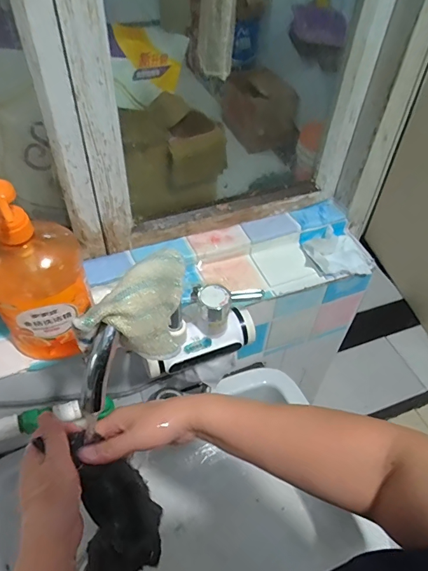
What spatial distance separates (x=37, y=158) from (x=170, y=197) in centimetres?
25.0

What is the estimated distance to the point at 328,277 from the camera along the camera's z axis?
71.9 centimetres

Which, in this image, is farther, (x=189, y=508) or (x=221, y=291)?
(x=189, y=508)

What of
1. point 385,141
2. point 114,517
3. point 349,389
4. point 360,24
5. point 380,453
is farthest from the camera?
point 349,389

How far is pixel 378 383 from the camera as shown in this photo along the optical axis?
155.8cm

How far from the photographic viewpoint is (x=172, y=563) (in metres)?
0.753

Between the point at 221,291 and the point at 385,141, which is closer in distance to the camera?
the point at 221,291

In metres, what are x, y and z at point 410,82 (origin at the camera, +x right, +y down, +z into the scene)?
(0.278, -0.286, 0.615)

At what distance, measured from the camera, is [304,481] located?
0.381m

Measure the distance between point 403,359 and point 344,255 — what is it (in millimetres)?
1114

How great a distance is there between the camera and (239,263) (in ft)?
2.285

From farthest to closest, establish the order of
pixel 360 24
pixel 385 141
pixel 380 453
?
pixel 385 141 → pixel 360 24 → pixel 380 453

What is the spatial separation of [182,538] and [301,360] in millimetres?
888

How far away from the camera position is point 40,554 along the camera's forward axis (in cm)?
31.2

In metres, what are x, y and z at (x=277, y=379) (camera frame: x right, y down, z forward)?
(0.124, 0.185, 0.804)

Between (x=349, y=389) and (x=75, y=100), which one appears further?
(x=349, y=389)

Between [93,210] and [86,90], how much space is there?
0.169 metres

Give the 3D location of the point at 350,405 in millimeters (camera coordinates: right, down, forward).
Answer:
(505, 449, 1529)

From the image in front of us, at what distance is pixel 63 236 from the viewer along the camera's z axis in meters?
0.477

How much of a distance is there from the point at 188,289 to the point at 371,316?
4.878 ft

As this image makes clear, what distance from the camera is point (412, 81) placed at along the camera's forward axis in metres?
0.614

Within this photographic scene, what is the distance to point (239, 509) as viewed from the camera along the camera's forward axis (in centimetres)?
79.5

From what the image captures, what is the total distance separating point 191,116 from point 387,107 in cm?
33.3
